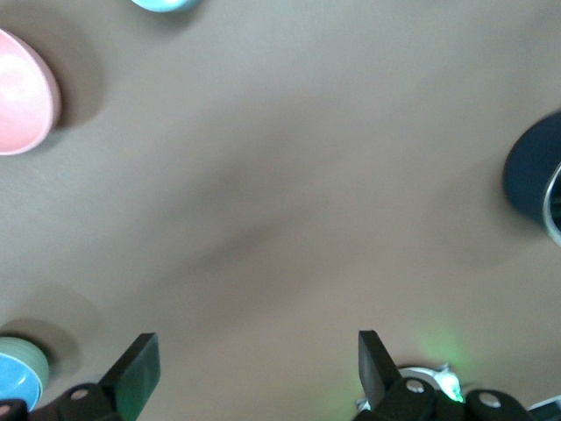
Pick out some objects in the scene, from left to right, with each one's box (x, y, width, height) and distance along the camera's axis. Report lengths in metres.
pink bowl: [0, 30, 60, 125], 0.389 m
light blue bowl: [0, 337, 49, 73], 0.504 m
dark blue cup: [503, 112, 58, 133], 0.407 m

